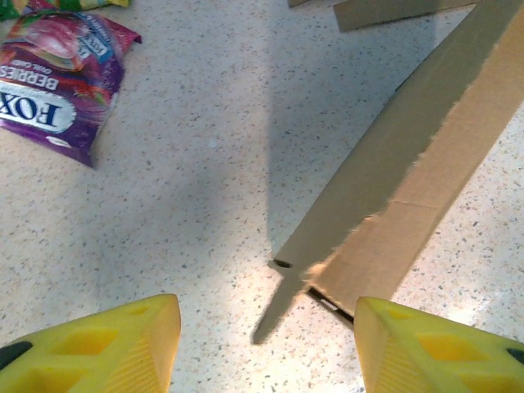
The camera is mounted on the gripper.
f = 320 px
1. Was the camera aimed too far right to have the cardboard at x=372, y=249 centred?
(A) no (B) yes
(A) no
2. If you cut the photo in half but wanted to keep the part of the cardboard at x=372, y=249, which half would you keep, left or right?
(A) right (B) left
(A) right
